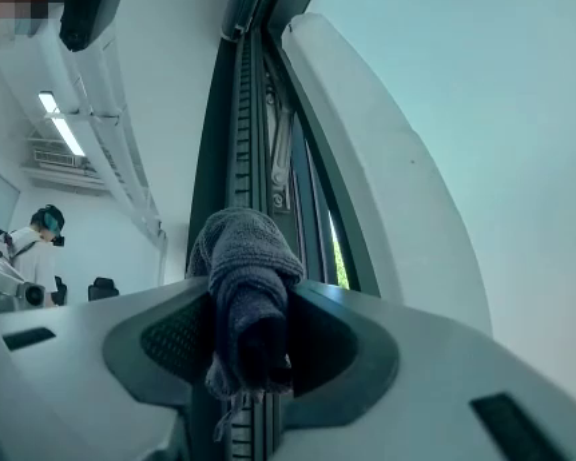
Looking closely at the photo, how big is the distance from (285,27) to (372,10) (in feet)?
0.486

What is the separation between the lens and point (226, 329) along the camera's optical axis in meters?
0.092

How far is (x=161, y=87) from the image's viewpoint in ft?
1.255

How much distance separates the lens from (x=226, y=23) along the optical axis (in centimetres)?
19.6

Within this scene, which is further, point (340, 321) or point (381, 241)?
point (381, 241)

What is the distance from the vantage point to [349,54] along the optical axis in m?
0.180

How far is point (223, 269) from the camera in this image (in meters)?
0.091

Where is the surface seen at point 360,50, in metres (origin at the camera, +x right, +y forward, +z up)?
(0.093, 0.170, 0.198)

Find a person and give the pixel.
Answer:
(31, 242)

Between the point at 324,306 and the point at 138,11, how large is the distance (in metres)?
0.555

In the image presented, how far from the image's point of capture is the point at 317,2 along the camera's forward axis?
0.176 meters

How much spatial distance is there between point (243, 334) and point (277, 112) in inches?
8.95

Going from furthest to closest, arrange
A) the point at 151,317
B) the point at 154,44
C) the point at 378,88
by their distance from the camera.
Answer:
the point at 154,44
the point at 378,88
the point at 151,317

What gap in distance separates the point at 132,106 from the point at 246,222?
2.115 ft

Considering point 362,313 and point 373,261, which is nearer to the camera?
point 362,313

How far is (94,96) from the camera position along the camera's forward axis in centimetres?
51.6

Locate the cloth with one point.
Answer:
[247,287]

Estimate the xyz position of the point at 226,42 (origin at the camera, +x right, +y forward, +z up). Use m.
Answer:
(-0.089, 0.219, 0.294)

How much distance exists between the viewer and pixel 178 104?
454mm
